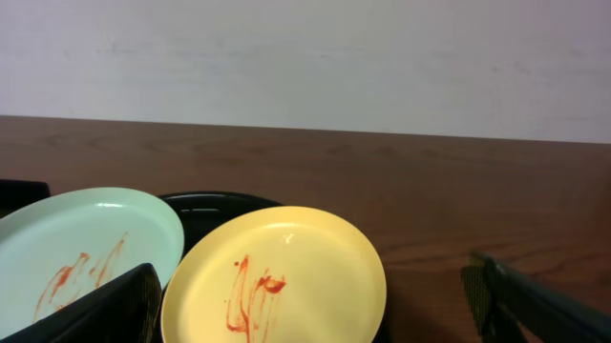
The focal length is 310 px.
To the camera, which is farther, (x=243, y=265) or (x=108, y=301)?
(x=243, y=265)

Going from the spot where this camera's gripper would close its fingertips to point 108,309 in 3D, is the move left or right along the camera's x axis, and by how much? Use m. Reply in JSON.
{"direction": "left", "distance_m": 0.045}

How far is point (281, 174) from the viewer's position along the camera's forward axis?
0.468m

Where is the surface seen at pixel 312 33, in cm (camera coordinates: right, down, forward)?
(1.7, -23.5, 53.2)

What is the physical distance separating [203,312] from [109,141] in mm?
440

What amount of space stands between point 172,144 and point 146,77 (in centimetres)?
15.4

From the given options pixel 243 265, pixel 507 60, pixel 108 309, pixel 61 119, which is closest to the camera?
pixel 108 309

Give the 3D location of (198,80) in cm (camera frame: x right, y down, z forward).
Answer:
(-19.8, -17.1, 58.6)

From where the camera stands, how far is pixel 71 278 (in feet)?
0.895

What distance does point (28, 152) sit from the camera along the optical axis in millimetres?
512

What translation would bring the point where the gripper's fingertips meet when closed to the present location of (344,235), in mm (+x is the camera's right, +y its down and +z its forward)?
(40, 28, 203)

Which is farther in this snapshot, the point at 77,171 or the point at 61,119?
the point at 61,119

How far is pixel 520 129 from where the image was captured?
1.925 ft

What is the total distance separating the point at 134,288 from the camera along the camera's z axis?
83mm

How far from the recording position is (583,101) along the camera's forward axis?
1.813 feet

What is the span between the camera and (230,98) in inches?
23.62

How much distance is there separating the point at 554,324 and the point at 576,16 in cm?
64.0

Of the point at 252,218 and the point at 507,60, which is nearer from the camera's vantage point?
the point at 252,218

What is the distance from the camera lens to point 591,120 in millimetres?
568

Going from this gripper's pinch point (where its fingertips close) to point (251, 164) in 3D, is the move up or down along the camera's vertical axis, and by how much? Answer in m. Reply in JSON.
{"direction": "up", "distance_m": 0.044}

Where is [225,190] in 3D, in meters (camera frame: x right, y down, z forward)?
(-0.107, 0.028, 0.432)

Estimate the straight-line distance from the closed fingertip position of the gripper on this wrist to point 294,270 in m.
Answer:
0.198

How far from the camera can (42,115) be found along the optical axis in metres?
0.656

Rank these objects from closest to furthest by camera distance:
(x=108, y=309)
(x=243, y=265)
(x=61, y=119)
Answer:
(x=108, y=309), (x=243, y=265), (x=61, y=119)

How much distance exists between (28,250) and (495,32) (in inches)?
27.33

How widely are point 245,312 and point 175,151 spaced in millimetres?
354

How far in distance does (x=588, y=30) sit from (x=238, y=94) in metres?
0.600
